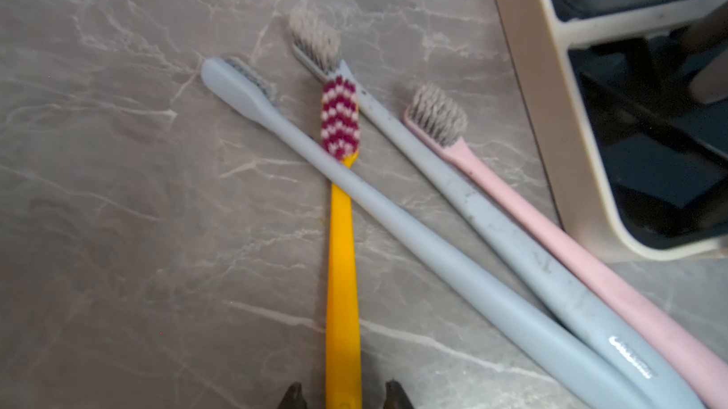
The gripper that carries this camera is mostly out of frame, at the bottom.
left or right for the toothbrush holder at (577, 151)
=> Right
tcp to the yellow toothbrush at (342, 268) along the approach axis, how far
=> 2cm
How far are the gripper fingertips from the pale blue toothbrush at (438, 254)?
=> 5cm
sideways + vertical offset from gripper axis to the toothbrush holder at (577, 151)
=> Right: 7cm / up: 6cm
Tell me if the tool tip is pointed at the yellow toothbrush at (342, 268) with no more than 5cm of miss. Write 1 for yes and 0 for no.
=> 1
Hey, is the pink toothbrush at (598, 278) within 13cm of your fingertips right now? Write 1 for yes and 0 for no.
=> 1
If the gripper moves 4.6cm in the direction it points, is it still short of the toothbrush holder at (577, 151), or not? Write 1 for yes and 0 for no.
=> 0
